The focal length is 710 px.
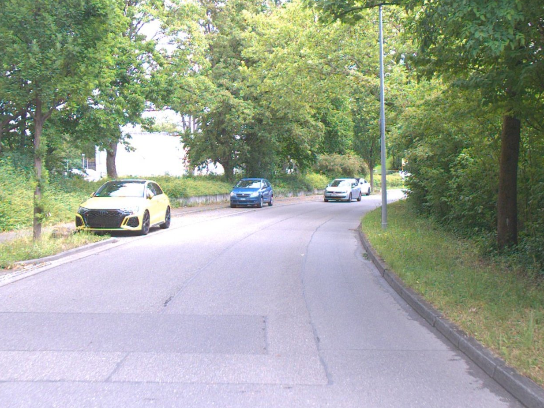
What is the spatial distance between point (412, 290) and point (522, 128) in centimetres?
493

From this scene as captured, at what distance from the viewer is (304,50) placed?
28.7 meters

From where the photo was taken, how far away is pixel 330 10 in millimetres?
13039

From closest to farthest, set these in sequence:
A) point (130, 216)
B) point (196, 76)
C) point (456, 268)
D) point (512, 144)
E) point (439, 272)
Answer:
point (439, 272), point (456, 268), point (512, 144), point (130, 216), point (196, 76)

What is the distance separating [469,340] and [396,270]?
16.5 ft

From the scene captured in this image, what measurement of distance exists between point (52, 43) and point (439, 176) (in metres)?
10.5

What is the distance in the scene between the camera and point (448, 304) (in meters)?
8.14

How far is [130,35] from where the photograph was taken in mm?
35054

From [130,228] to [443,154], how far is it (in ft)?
28.5

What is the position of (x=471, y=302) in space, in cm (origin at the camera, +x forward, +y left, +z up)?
(805, -222, -105)

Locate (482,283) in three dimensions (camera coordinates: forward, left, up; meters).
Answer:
(8.49, -2.48, -0.89)

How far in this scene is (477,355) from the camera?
20.6 feet

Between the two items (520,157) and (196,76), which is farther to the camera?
(196,76)

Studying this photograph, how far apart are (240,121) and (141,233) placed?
22.0 m

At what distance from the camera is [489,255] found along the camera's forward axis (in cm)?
1294

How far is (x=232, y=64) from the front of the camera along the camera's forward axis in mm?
42356

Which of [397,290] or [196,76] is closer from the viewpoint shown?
[397,290]

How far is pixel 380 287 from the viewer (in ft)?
34.4

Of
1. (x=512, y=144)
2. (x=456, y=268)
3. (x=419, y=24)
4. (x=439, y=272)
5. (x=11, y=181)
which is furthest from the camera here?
(x=11, y=181)

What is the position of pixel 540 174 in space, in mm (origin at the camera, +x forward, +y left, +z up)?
(11431, -4273, 453)

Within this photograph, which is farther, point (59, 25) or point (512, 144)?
point (59, 25)

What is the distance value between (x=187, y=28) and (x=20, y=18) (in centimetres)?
2003

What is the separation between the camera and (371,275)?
11.9 metres
